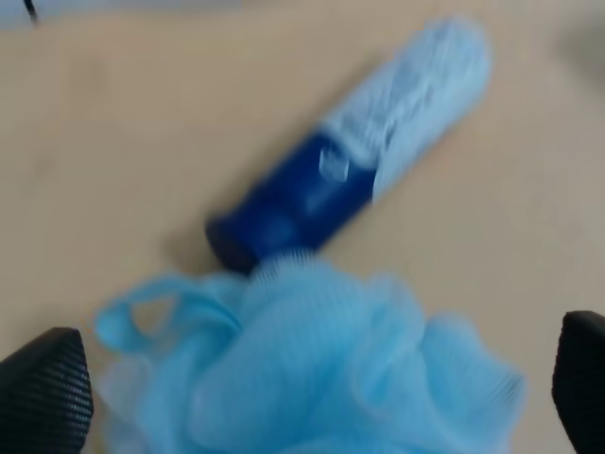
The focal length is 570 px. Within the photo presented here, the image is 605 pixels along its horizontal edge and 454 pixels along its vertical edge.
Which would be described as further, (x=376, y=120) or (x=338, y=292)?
(x=376, y=120)

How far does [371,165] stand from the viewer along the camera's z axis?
0.903ft

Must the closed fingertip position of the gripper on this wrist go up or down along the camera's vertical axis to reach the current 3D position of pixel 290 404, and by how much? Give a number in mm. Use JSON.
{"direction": "down", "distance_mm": 22}

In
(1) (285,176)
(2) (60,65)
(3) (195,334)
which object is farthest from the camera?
(2) (60,65)

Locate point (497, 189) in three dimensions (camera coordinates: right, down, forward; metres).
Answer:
(0.109, -0.022, 0.328)

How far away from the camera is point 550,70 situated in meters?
0.366

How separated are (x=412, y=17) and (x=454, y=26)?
73 millimetres

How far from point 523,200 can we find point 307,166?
0.136m

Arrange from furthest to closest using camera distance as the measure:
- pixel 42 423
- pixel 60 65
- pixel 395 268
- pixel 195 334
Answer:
1. pixel 60 65
2. pixel 395 268
3. pixel 195 334
4. pixel 42 423

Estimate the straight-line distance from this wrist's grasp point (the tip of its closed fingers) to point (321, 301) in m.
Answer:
0.059

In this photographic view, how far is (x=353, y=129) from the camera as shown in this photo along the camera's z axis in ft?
0.909

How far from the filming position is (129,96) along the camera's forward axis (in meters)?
0.330

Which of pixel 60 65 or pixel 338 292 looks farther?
pixel 60 65

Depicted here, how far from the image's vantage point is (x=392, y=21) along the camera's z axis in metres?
0.371

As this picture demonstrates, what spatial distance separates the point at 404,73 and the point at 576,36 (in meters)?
0.159

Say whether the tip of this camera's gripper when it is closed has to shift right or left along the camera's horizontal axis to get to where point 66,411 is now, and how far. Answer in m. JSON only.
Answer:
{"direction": "left", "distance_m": 0.049}

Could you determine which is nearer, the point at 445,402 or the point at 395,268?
the point at 445,402

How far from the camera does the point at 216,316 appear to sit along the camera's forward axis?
192 millimetres

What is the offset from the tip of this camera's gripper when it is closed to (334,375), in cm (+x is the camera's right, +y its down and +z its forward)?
(0.5, 1.4, 4.6)

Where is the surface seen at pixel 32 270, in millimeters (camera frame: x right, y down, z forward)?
(-133, 21, 284)

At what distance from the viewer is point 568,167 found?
33.8 cm

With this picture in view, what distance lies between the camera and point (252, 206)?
0.853 feet

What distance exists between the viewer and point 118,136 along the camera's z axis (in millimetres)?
318

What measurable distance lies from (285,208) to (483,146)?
0.144 m

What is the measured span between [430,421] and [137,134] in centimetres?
22.6

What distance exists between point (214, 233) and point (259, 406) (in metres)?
0.115

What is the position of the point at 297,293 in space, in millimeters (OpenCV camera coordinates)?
(-3, 21, 185)
